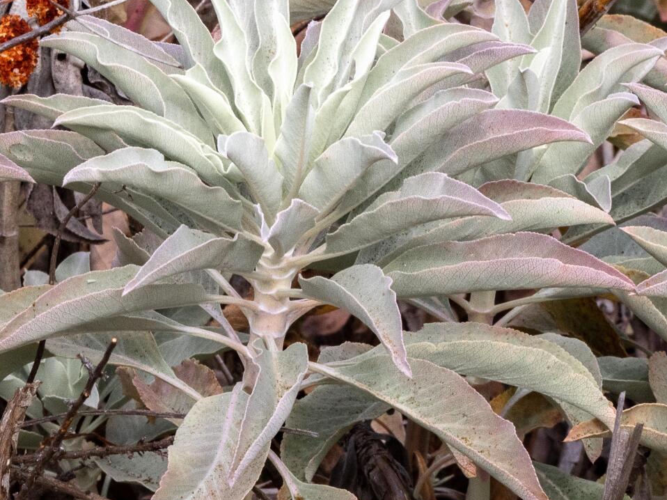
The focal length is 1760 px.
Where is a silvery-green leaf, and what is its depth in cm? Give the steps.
Pixel: (501, 267)
Endpoints: (383, 269), (625, 276)
Size in pixels = sqrt((625 - 383)**2 + (276 - 269)**2) = 242 px
Physical size ~ 7.1 cm
Depth = focal length * physical size / size in pixels = 1760 * 7.1 / 242 = 51.6 cm
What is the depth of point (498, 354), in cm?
51.6
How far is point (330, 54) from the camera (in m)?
0.537
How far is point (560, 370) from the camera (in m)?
0.509
